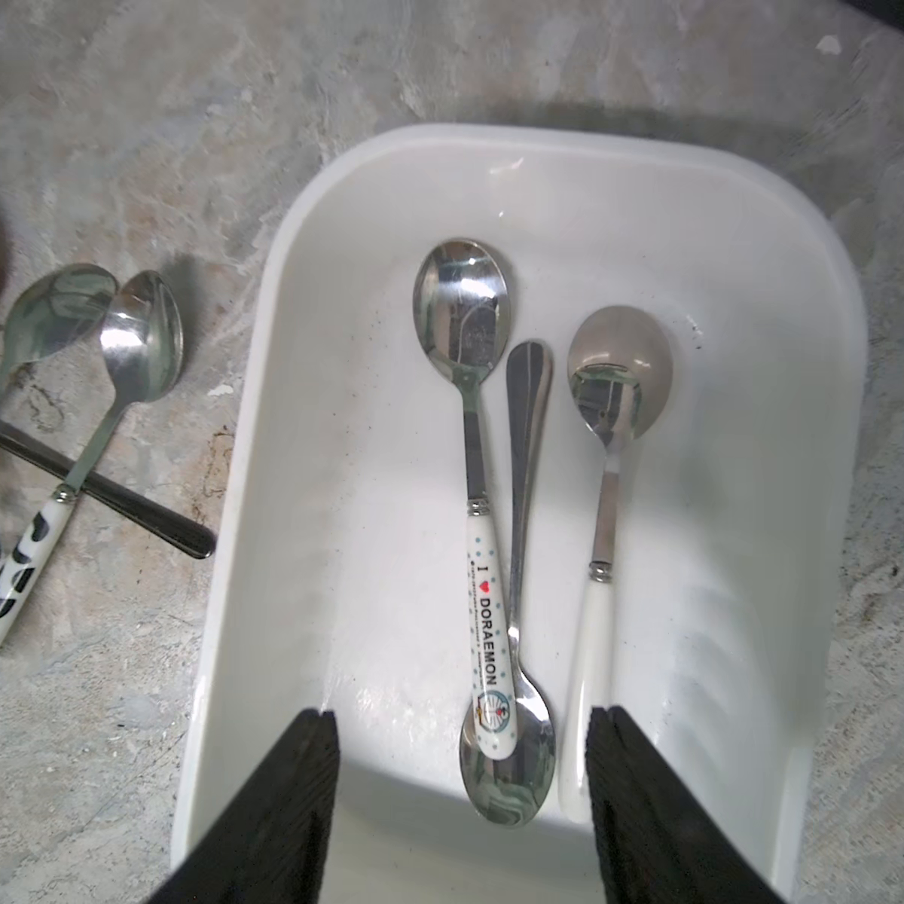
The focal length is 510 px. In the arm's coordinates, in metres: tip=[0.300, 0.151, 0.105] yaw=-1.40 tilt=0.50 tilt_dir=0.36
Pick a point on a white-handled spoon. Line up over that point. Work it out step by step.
White-handled spoon: at (603, 548)
Going straight down, the gripper lands at: (477, 597)
Error right in the picture: about 0.047 m
Error up in the picture: about 0.017 m
Picture right, in the arm's axes = (cos(yaw), sin(yaw)) = (cos(-1.40), sin(-1.40)) = (0.170, -0.985)
Picture up, in the arm's axes = (-sin(yaw), cos(yaw)) = (0.985, 0.170)
Move = error right * picture right + error up * picture up = 0.047 * (0.170, -0.985) + 0.017 * (0.985, 0.170) = (0.025, -0.043) m
Target = tip + move = (0.300, 0.151) + (0.025, -0.043) = (0.325, 0.108) m
Length of the move = sqrt(0.025^2 + (-0.043)^2) = 0.050 m
Lined up already (within 0.02 m)? 0.050 >= 0.02, so no
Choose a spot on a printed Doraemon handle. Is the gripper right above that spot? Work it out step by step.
Printed Doraemon handle: at (481, 563)
Going straight down, the gripper lands at: (477, 597)
Error right in the picture: about 0.001 m
Error up in the picture: about 0.011 m
Picture right, in the arm's axes = (cos(yaw), sin(yaw)) = (cos(-1.40), sin(-1.40)) = (0.170, -0.985)
Picture up, in the arm's axes = (-sin(yaw), cos(yaw)) = (0.985, 0.170)
Move = error right * picture right + error up * picture up = 0.001 * (0.170, -0.985) + 0.011 * (0.985, 0.170) = (0.011, 0.001) m
Target = tip + move = (0.300, 0.151) + (0.011, 0.001) = (0.311, 0.152) m
Length of the move = sqrt(0.011^2 + 0.001^2) = 0.011 m
Lined up (within 0.02 m)? 0.011 < 0.02, so yes
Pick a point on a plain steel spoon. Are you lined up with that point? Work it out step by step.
Plain steel spoon: at (526, 469)
Going straight down, the gripper lands at: (477, 597)
Error right in the picture: about 0.019 m
Error up in the picture: about 0.044 m
Picture right, in the arm's axes = (cos(yaw), sin(yaw)) = (cos(-1.40), sin(-1.40)) = (0.170, -0.985)
Picture up, in the arm's axes = (-sin(yaw), cos(yaw)) = (0.985, 0.170)
Move = error right * picture right + error up * picture up = 0.019 * (0.170, -0.985) + 0.044 * (0.985, 0.170) = (0.047, -0.011) m
Target = tip + move = (0.300, 0.151) + (0.047, -0.011) = (0.347, 0.140) m
Length of the move = sqrt(0.047^2 + (-0.011)^2) = 0.048 m
Lined up (within 0.02 m)? 0.048 >= 0.02, so no
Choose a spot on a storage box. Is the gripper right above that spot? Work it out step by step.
Storage box: at (312, 469)
Going straight down, the gripper lands at: (477, 597)
Error right in the picture: about -0.062 m
Error up in the picture: about 0.044 m
Picture right, in the arm's axes = (cos(yaw), sin(yaw)) = (cos(-1.40), sin(-1.40)) = (0.170, -0.985)
Picture up, in the arm's axes = (-sin(yaw), cos(yaw)) = (0.985, 0.170)
Move = error right * picture right + error up * picture up = -0.062 * (0.170, -0.985) + 0.044 * (0.985, 0.170) = (0.033, 0.069) m
Target = tip + move = (0.300, 0.151) + (0.033, 0.069) = (0.333, 0.220) m
Length of the move = sqrt(0.033^2 + 0.069^2) = 0.076 m
Lined up (within 0.02 m)? 0.076 >= 0.02, so no
